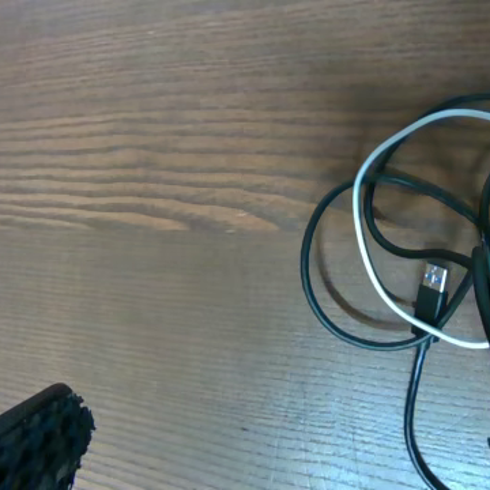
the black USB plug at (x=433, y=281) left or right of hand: Right
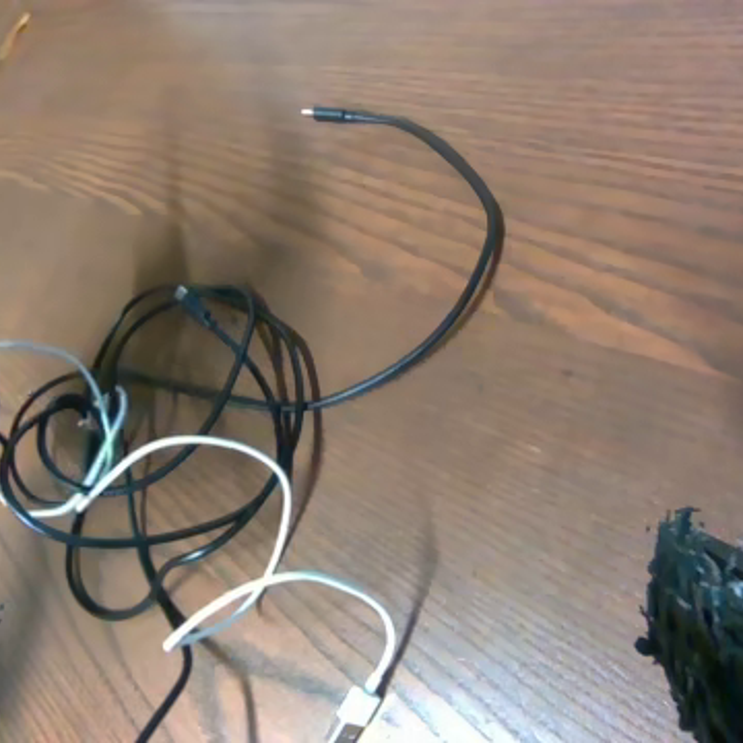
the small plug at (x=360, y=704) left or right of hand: Right
